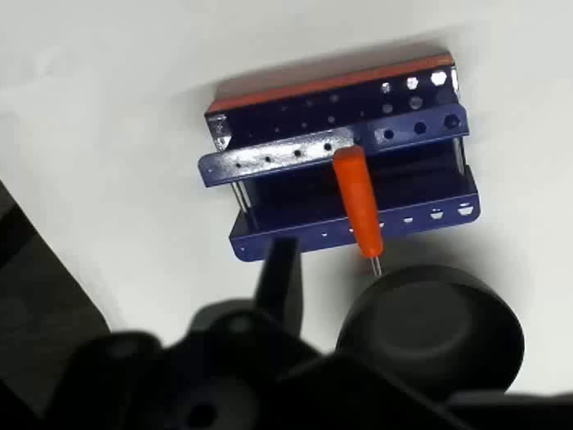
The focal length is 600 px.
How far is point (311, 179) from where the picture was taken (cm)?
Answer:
43.6
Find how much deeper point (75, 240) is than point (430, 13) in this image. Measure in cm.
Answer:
12.6
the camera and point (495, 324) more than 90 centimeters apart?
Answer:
No
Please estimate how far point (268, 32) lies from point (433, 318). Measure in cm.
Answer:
26.1
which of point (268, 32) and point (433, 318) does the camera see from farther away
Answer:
point (433, 318)
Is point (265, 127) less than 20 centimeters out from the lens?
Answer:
No
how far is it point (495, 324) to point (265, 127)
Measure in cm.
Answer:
24.0
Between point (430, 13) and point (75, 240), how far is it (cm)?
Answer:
33.3
